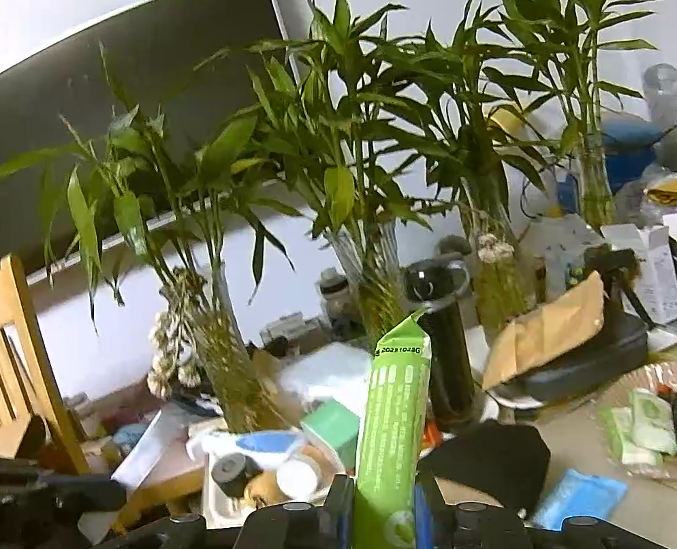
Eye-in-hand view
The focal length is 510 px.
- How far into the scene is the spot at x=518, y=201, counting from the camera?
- Approximately 134.1 centimetres.
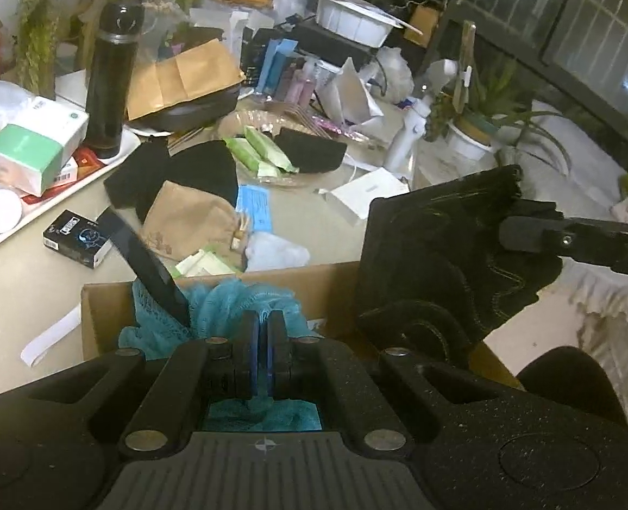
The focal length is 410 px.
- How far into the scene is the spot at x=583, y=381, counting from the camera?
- Approximately 30.8 centimetres.
